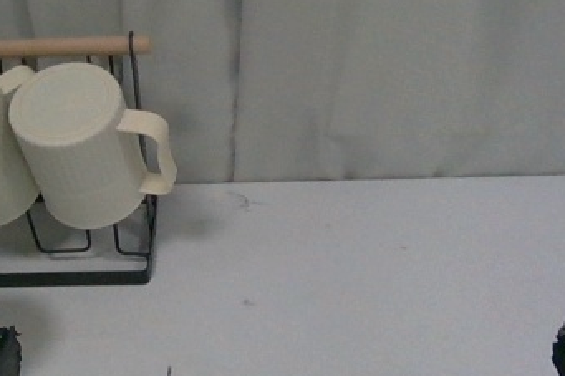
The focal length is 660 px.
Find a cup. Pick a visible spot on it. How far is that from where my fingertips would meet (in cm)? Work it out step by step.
Where the fingertips would meet: pixel (259, 331), depth ≈ 10.0 cm
Cup: pixel (77, 130), depth ≈ 41.3 cm
Ahead = object depth − fingertip depth = 41.3 − 10.0 = 31.3 cm
Right of the fingertips ≈ -9.0 cm
Down from the fingertips ≈ -5.6 cm
Straight-line distance = √(ahead² + right² + down²) = √(31.3² + (-9.0)² + (-5.6)²) = 33.0 cm
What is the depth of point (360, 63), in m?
0.549
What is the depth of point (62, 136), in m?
0.412
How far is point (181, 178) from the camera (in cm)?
63.2
